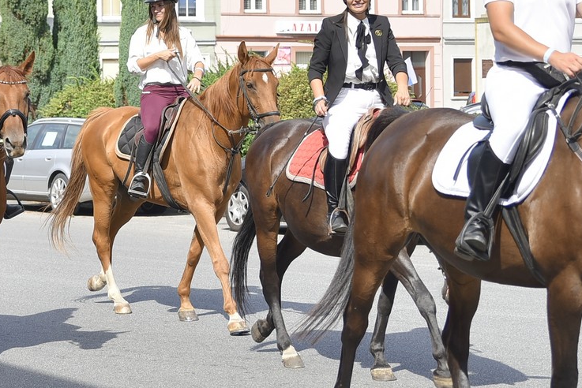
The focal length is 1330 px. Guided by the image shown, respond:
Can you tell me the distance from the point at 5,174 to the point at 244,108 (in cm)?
229

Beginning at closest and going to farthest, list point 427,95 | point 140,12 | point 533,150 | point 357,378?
point 533,150, point 357,378, point 140,12, point 427,95

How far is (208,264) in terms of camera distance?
648 inches

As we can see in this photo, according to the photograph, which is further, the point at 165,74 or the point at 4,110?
the point at 165,74

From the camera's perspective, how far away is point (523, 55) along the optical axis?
632cm

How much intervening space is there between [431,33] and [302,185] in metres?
55.6

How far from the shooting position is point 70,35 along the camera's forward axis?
141ft

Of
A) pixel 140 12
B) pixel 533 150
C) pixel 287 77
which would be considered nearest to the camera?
pixel 533 150

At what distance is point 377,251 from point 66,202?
6700 mm

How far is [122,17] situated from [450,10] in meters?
30.2

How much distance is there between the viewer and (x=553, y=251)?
6.11 m

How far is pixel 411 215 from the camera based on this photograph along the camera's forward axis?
279 inches

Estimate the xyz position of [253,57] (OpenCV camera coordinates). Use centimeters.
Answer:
(-31, -116, 1127)

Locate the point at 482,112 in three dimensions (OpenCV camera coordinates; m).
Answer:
(0.96, -0.41, 6.73)

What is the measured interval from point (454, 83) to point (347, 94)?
5582cm

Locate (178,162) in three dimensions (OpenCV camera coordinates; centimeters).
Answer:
(-100, -29, 1190)

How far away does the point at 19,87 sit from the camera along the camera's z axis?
936 centimetres

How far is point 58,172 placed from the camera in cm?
2533

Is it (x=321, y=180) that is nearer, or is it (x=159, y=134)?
(x=321, y=180)

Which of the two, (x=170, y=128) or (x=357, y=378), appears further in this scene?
(x=170, y=128)

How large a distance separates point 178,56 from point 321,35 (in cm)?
286

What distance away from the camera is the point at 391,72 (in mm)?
9659

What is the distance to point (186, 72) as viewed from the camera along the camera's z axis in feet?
40.7
